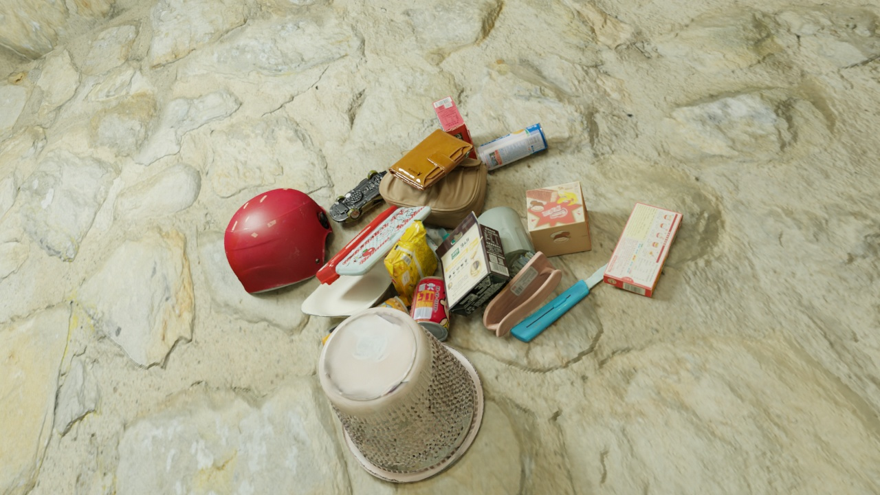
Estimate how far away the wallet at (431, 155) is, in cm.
115.9
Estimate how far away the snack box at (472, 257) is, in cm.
101.7
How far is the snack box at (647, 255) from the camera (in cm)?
100.1
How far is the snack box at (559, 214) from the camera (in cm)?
106.6
